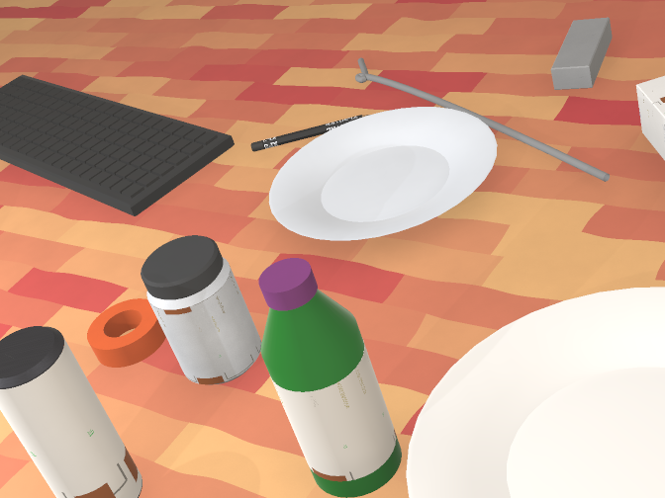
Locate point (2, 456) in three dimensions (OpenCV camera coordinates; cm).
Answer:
(-24.0, 15.1, 76.2)

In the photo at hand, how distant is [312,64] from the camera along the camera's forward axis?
114.8 centimetres

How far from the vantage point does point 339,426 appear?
604mm

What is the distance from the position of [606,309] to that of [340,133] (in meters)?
0.365

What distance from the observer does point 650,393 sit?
634mm

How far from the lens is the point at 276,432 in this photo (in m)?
0.702

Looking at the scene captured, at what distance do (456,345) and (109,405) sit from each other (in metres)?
0.259

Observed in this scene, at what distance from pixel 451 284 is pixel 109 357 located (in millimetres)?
266

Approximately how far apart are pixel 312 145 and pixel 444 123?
123 millimetres

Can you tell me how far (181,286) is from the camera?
27.67 inches

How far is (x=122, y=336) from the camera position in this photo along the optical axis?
80.6 cm

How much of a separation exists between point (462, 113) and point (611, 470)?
420 mm

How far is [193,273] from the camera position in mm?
704

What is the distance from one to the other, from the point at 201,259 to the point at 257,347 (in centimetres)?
8.7

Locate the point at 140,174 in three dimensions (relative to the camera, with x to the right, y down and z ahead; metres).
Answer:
(-0.186, -0.072, 1.018)

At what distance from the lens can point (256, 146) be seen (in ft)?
3.343

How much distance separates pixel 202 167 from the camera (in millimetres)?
1025

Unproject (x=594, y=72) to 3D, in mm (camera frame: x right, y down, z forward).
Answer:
(233, -158, 947)
